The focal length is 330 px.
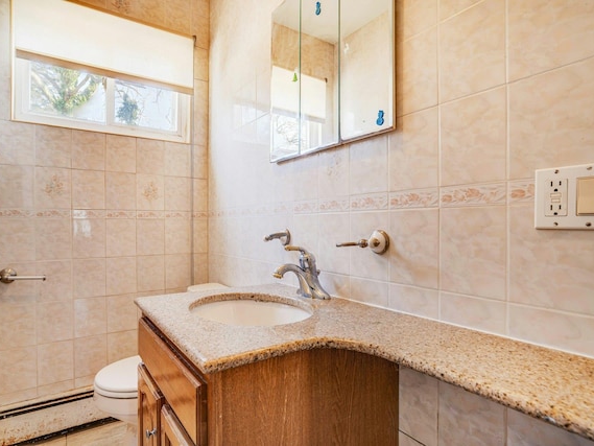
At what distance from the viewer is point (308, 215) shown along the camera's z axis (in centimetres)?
131

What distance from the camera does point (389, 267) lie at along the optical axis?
0.99m

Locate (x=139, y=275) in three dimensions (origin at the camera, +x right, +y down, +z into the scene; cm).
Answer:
(-98, 32, 199)

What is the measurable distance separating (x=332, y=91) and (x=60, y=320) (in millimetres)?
1862

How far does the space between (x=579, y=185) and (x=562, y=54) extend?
0.26 metres

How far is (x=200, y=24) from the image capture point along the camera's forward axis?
2.18 metres

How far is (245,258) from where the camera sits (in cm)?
174

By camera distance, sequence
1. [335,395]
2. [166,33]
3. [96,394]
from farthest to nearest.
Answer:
[166,33], [96,394], [335,395]

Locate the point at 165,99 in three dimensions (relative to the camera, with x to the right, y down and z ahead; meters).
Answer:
(-0.88, -0.83, 2.16)

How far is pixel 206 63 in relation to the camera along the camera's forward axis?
222cm

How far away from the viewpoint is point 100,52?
1.85 m

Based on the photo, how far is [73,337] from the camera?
1.80 m

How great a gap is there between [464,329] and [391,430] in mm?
361

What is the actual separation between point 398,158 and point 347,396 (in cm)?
66

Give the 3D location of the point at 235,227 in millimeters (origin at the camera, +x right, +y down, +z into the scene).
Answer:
(-353, 24, 1852)

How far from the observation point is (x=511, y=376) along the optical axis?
1.83 feet

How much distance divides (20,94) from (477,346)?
7.62ft

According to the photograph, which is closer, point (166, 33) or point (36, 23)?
point (36, 23)

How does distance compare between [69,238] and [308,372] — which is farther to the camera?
[69,238]

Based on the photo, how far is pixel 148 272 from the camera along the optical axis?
2.03m

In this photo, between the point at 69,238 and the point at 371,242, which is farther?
the point at 69,238

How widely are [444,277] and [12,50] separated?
228 centimetres

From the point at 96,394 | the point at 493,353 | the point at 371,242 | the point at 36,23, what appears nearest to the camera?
the point at 493,353
